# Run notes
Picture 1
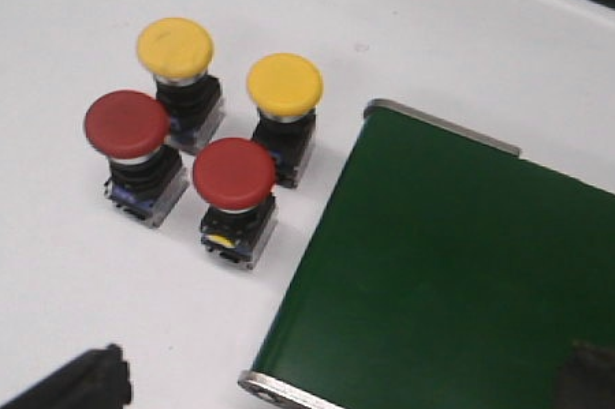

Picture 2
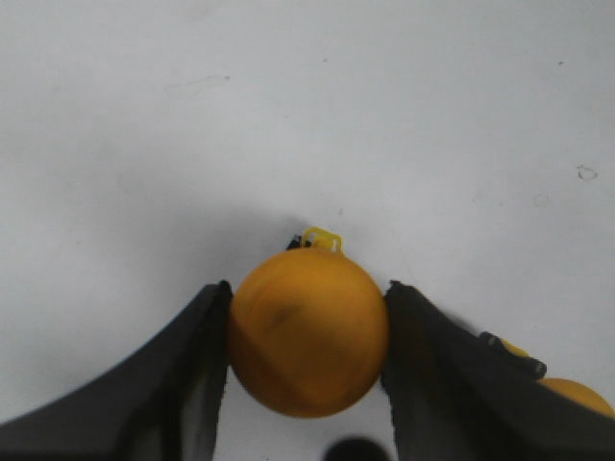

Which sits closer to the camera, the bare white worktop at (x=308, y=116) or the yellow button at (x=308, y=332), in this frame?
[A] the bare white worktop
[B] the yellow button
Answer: [B] the yellow button
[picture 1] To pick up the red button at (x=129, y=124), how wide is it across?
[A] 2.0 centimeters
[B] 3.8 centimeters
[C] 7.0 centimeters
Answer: [B] 3.8 centimeters
